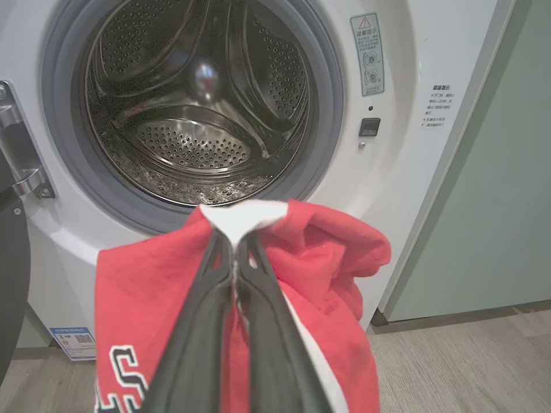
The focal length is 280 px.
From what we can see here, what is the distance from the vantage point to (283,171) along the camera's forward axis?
395 millimetres

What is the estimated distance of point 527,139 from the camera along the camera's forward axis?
1.279 ft

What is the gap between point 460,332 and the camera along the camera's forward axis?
2.289 ft

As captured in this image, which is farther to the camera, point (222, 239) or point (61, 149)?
point (61, 149)

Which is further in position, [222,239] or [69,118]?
[69,118]

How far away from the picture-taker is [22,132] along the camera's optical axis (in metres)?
0.272

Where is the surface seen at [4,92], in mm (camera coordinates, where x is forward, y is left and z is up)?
(247, 275, 116)

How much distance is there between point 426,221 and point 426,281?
0.469 ft

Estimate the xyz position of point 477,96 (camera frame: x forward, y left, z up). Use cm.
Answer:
(34.3, -23.2, 12.7)

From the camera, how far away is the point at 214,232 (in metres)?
0.101

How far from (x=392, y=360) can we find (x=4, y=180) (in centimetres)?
73.2

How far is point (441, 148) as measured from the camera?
14.39 inches

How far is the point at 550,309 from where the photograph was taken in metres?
0.770

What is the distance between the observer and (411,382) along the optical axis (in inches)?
23.24

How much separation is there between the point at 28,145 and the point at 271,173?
29.7cm

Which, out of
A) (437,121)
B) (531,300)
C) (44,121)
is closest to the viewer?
(44,121)

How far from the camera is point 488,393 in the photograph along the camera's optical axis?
0.585 metres

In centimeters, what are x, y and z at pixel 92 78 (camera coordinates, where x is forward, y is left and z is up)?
(29.5, 20.8, 14.7)

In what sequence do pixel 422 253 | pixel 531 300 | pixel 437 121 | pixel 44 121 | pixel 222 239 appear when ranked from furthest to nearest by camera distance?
pixel 531 300 > pixel 422 253 > pixel 437 121 > pixel 44 121 > pixel 222 239

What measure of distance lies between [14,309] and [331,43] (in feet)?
1.477

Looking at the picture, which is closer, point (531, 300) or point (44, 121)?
point (44, 121)

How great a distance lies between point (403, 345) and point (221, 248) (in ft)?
2.291

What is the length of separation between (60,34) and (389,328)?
0.784m
